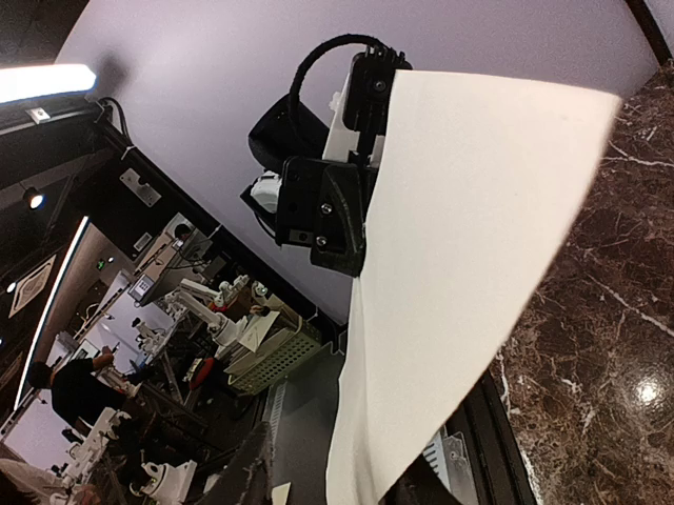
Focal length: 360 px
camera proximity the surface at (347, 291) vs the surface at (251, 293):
the surface at (347, 291)
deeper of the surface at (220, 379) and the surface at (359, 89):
the surface at (220, 379)
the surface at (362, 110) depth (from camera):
0.206 m
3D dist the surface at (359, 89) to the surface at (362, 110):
0.013 m
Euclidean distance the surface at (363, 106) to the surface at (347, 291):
0.603 m
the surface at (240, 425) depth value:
2.533 m
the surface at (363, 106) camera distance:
0.204 m
